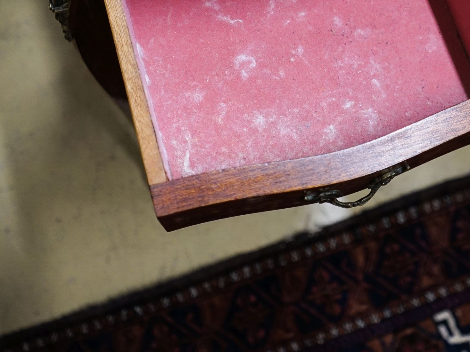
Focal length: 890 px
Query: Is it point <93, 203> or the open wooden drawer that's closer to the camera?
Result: The open wooden drawer.
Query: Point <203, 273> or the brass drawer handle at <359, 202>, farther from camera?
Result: Point <203, 273>.
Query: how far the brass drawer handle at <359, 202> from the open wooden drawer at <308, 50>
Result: About 122 millimeters.
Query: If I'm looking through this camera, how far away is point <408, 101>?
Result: About 688 millimeters.
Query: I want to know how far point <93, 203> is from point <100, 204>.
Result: About 8 millimeters.
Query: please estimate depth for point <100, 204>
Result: About 1019 millimeters.
